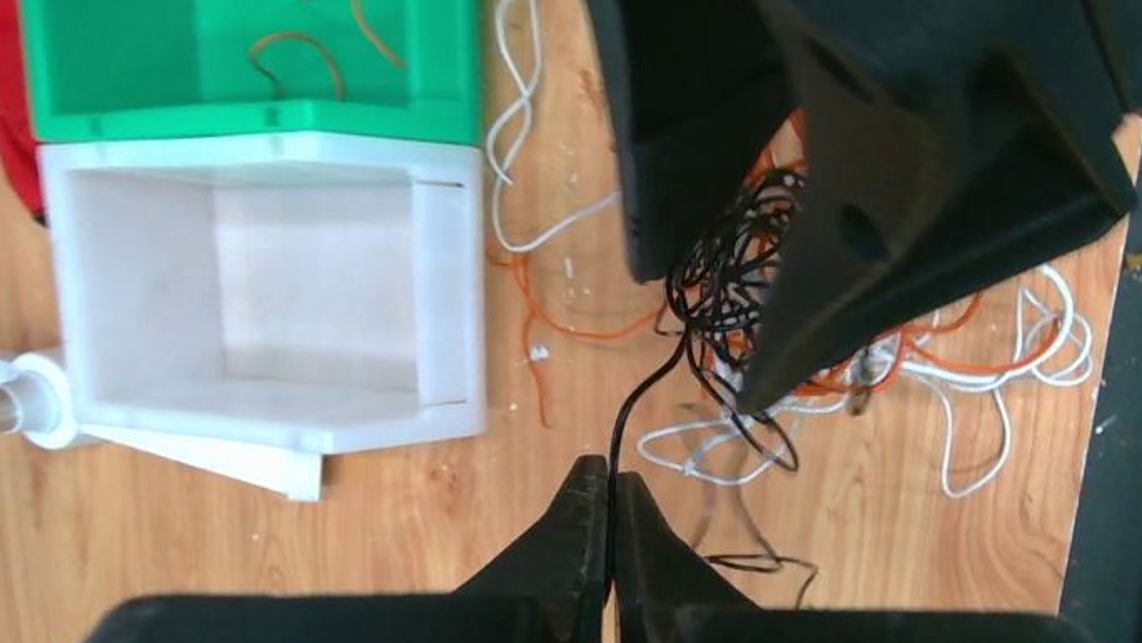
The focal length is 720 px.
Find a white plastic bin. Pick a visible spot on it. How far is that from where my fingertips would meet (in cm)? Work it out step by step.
Where the fingertips would meet: at (612, 479), depth ≈ 14.9 cm
White plastic bin: at (271, 256), depth ≈ 36.5 cm
Ahead = object depth − fingertip depth = 36.5 − 14.9 = 21.6 cm
Right of the fingertips ≈ -17.5 cm
Down from the fingertips ≈ -8.6 cm
Total distance = √(ahead² + right² + down²) = √(21.6² + (-17.5)² + (-8.6)²) = 29.1 cm
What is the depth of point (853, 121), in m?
0.07
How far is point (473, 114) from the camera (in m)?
0.29
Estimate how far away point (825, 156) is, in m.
0.08
